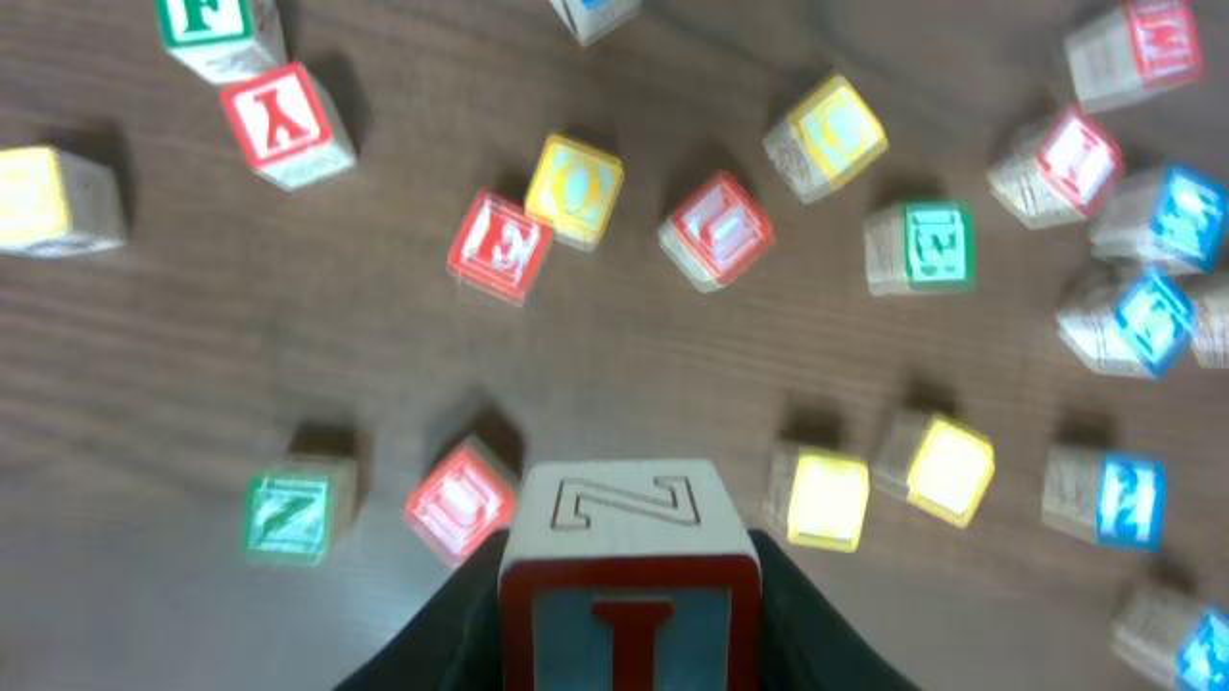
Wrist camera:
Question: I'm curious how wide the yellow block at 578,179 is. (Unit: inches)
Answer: 1.2

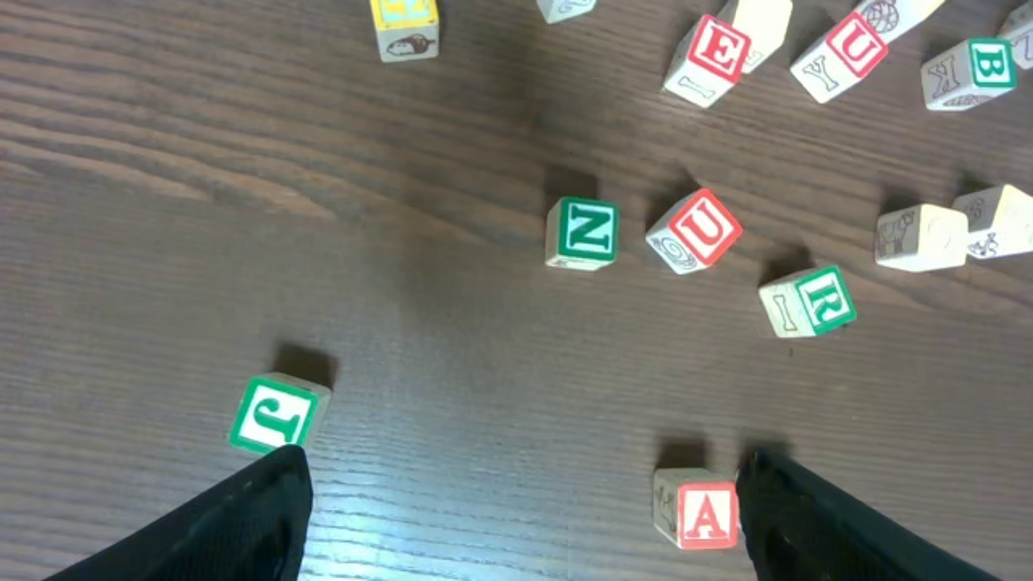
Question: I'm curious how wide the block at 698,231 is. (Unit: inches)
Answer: 1.5

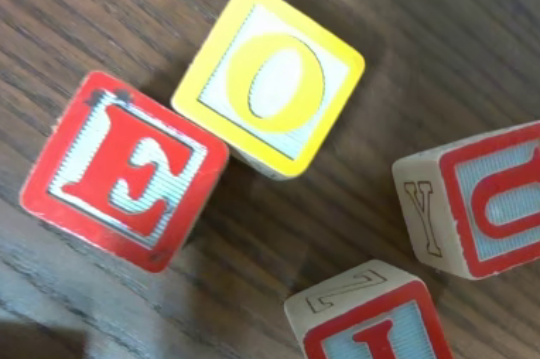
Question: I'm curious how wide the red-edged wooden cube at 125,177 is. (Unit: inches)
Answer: 1.2

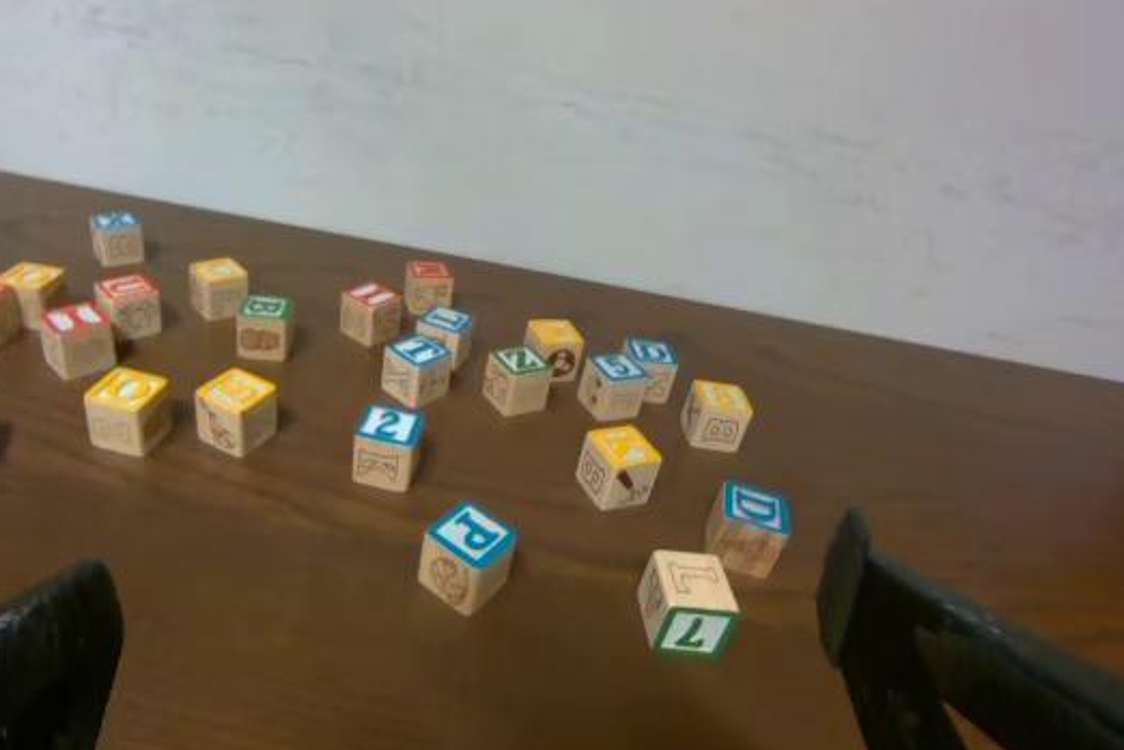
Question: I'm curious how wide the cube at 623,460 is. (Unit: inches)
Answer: 1.8

